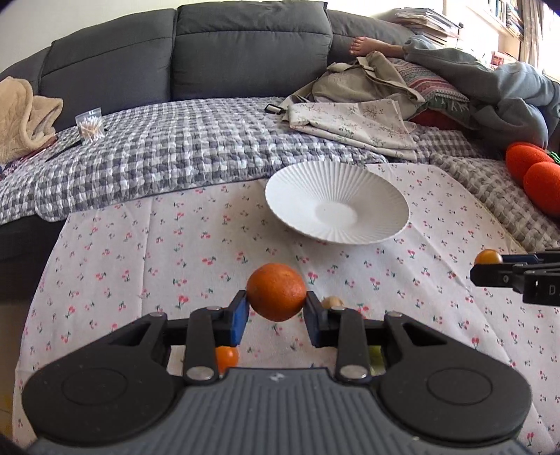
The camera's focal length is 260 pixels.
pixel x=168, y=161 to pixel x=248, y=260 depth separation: 11 centimeters.
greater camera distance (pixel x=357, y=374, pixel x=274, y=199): Pixel x=274, y=199.
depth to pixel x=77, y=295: 26 centimeters.
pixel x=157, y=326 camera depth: 8 centimeters.
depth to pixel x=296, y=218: 35 centimeters.
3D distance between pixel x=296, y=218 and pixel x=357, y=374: 30 centimeters.
